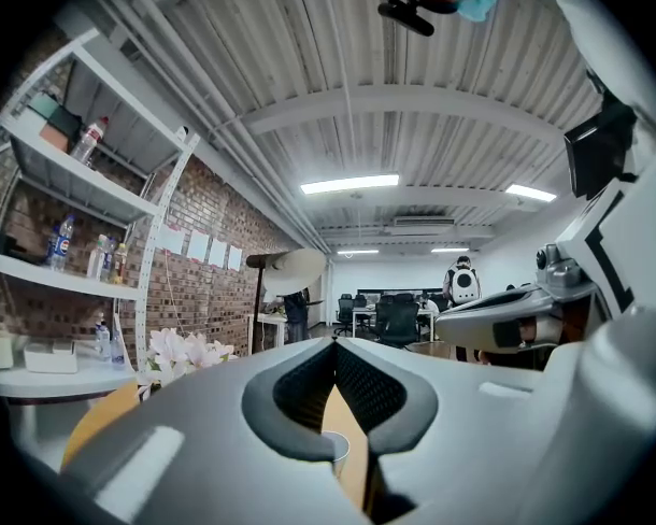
Q: What's the distance from my viewpoint to the point at (445,255)? In metres, please. Digits only.
A: 4.47
Q: I'd like to know the distance between the point at (384,139) and the point at (205,318). In metres, please. Digits only.
A: 2.91
Q: Next: the point at (378,326) or the point at (205,318), which is closer to the camera?
A: point at (205,318)
Q: Camera distance of the point at (398,119)? In metres, please. Digits only.
A: 1.36
Q: Of the two, the point at (416,133) and the point at (254,243), which one is farther back?
A: point at (254,243)
Q: how far between the point at (445,255) and the point at (254,243)
In metres, please. Digits only.
A: 5.31
